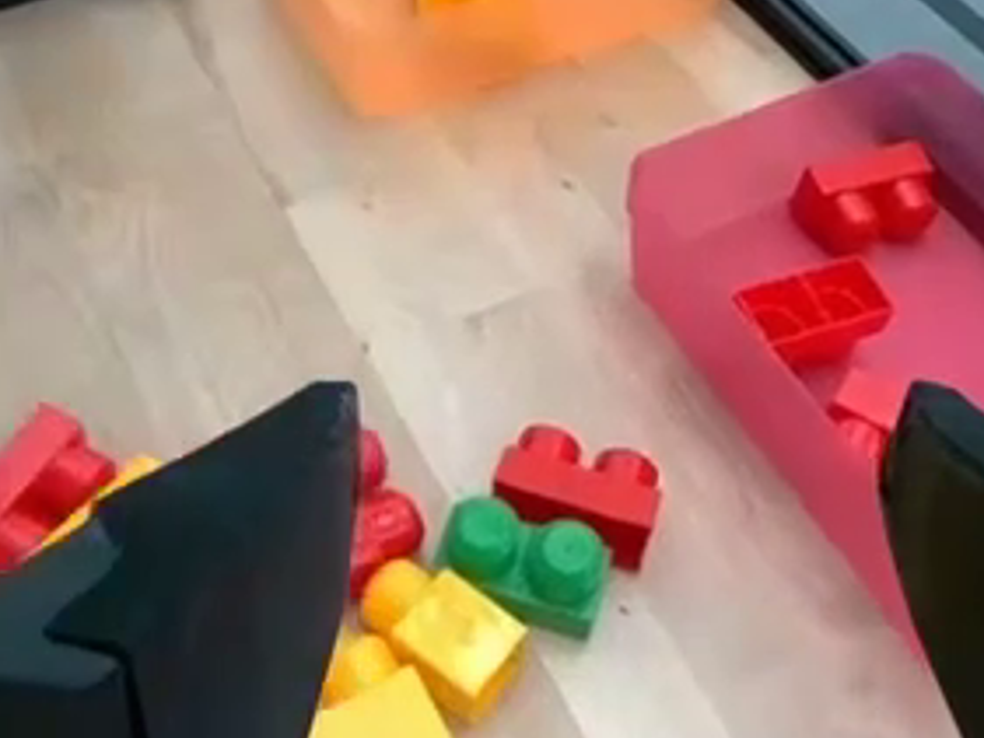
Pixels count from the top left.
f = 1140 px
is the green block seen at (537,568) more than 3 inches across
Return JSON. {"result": false}
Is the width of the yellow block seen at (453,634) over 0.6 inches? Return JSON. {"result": true}
